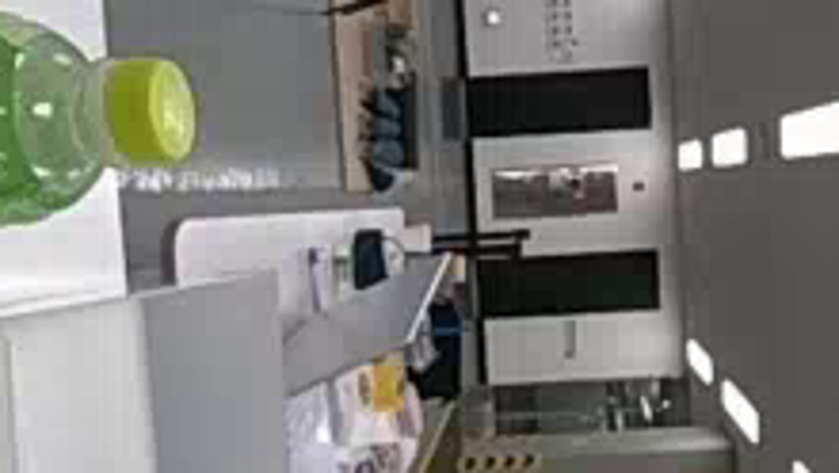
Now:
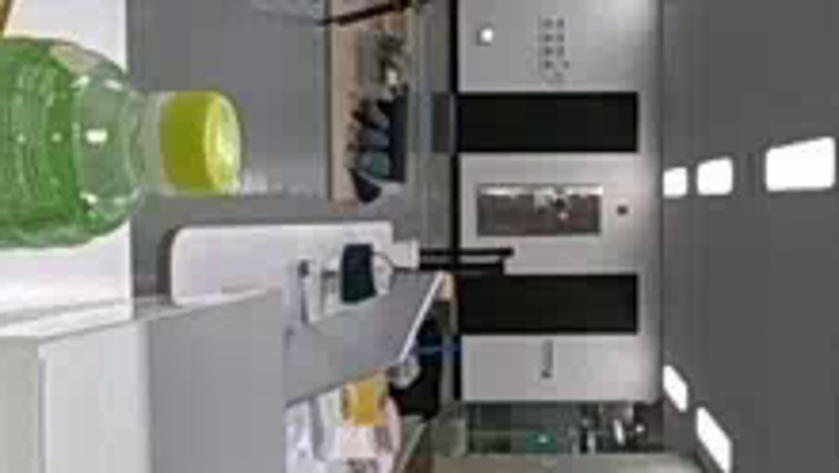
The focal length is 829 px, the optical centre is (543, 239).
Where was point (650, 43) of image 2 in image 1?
[658, 17]
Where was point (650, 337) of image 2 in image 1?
[672, 313]
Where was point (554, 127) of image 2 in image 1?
[566, 107]
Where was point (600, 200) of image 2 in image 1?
[615, 177]
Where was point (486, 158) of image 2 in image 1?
[499, 141]
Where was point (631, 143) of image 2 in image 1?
[643, 118]
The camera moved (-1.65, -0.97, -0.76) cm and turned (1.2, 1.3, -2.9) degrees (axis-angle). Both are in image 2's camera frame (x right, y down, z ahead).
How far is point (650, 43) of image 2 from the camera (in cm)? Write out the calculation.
Same point in image 1: (658, 17)
Lens distortion: small
With the camera's turn undone = (658, 17) rotated by (-1.2, -1.3, 2.9) degrees = (649, 42)
Disparity in x = 649 − 650 = -1 px, too small to triangulate
Depth ≈ 813.4 cm
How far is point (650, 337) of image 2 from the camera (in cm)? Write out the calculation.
Same point in image 1: (672, 313)
Lens distortion: small
With the camera's turn undone = (672, 313) rotated by (-1.2, -1.3, 2.9) degrees = (649, 336)
Disparity in x = 649 − 650 = -1 px, too small to triangulate
Depth ≈ 817.6 cm
